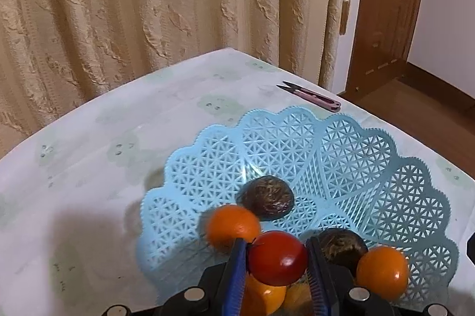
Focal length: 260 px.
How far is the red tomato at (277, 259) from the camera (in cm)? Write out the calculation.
Physical span: about 2.6 cm
Edges: (277, 230), (277, 286)
Apparent span = 286 - 230 = 56 px
Depth = focal length * physical span / apparent span = 260 * 2.6 / 56 = 12.1 cm
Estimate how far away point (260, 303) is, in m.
0.13
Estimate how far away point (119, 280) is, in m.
0.17
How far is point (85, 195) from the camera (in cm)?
22.6
